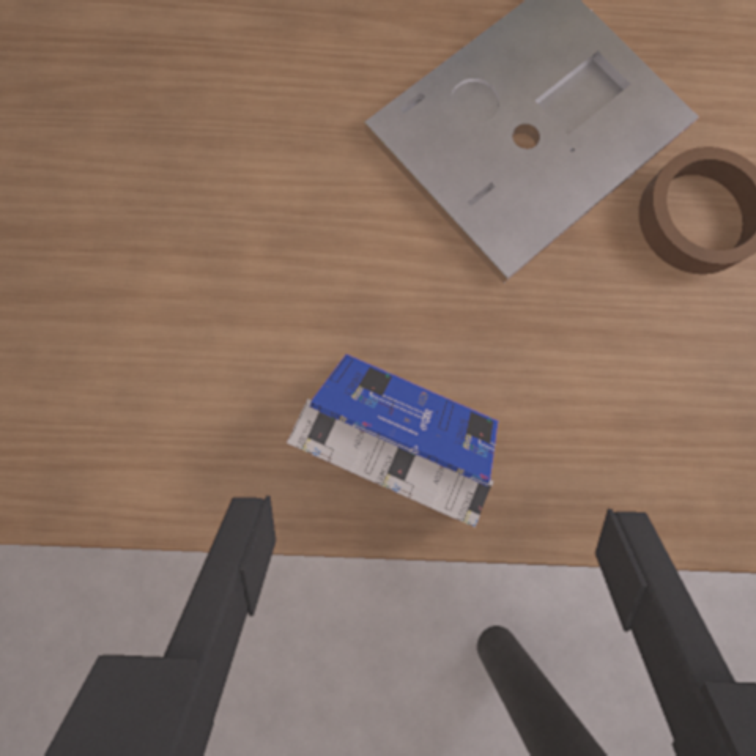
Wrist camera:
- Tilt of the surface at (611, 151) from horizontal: 0 deg
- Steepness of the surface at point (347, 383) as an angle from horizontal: 49 deg
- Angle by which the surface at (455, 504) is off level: 0 deg
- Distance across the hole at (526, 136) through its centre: 23 mm
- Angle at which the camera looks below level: 81 deg
